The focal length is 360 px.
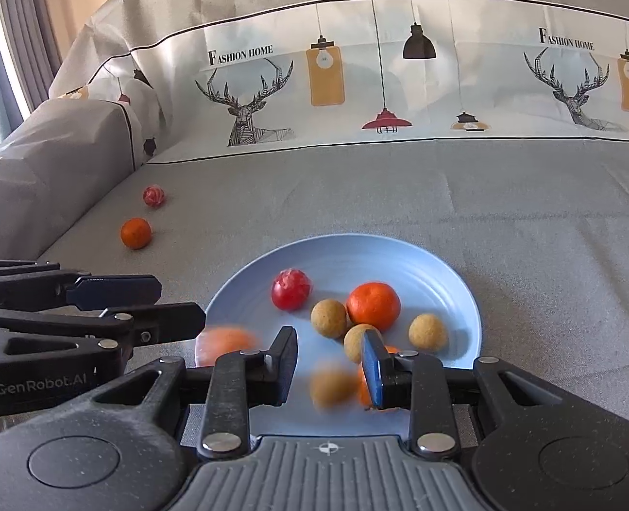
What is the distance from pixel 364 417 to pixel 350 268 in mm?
136

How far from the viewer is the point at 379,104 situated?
1.913 ft

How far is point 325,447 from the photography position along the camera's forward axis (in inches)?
2.21

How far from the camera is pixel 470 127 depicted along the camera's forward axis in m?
0.509

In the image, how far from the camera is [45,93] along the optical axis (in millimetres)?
770

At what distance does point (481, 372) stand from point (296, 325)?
0.205 m

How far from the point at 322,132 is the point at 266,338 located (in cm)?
40.5

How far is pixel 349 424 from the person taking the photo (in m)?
0.206

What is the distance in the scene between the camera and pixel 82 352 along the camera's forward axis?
10.0 cm

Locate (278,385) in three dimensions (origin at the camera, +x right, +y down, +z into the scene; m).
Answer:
(-0.011, 0.037, 0.100)

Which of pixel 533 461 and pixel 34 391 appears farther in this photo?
pixel 34 391

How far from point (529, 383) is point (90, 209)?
1.890 feet

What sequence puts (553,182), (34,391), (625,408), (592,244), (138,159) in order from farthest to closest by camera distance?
(138,159) > (553,182) > (592,244) > (625,408) > (34,391)

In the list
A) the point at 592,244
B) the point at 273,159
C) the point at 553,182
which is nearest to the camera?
the point at 592,244

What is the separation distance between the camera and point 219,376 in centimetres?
8.6

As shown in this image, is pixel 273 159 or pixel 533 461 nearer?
pixel 533 461

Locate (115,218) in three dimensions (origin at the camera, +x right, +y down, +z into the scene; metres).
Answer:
(-0.285, -0.052, 0.464)

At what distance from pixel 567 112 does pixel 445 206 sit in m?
0.391

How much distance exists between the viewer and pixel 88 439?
50mm

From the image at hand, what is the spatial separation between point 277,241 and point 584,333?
0.299 m

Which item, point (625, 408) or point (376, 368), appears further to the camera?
point (625, 408)

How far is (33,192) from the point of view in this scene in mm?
365

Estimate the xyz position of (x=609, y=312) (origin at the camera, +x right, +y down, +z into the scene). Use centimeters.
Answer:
(23.7, 4.7, 22.0)
